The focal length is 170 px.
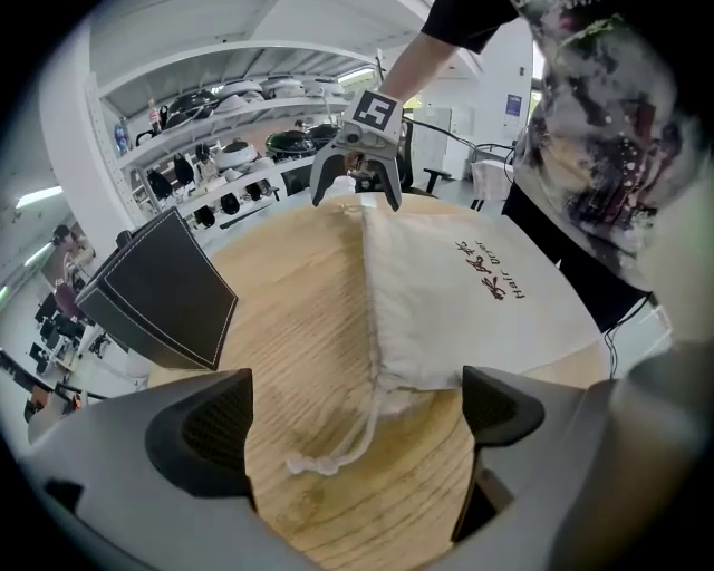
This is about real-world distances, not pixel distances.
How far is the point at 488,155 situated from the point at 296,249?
4.583 metres

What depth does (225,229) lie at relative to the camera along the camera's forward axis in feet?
4.410

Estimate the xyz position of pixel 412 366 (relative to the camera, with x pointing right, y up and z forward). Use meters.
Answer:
(0.033, -0.050, 0.099)

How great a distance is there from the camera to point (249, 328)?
0.478 ft

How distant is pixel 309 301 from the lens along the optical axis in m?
0.164

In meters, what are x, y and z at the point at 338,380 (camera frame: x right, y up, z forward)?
(-0.016, -0.068, 0.113)

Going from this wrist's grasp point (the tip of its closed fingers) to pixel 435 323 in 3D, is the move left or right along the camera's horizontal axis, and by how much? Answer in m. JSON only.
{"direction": "right", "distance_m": 0.052}

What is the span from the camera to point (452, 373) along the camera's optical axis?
10.1 centimetres

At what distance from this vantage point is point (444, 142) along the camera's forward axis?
2822mm

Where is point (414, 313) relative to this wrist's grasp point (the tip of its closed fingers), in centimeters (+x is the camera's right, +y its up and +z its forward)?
(3.5, 3.2, 2.1)

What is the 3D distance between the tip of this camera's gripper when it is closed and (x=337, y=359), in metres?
0.030

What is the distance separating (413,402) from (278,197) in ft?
7.634

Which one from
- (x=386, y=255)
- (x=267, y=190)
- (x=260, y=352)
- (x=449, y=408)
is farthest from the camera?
(x=267, y=190)

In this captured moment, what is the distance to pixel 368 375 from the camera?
115mm

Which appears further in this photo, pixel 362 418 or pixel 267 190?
pixel 267 190

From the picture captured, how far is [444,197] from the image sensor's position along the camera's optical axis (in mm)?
2409

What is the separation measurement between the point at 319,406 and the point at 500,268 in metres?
0.241

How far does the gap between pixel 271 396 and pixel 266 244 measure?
223 millimetres

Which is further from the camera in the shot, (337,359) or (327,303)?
(327,303)

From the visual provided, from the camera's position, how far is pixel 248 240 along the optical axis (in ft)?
0.857

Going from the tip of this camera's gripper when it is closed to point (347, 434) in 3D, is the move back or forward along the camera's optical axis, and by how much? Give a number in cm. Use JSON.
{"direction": "back", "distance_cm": 2.1}

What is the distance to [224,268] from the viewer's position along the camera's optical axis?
0.703 feet

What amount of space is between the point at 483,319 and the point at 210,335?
0.240 meters

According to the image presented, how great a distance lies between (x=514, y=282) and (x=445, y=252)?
92 millimetres

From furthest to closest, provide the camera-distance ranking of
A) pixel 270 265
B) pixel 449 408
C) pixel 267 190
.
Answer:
pixel 267 190
pixel 270 265
pixel 449 408

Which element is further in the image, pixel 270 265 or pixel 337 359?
pixel 270 265

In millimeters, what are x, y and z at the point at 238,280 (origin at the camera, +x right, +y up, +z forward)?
(-161, 10, 193)
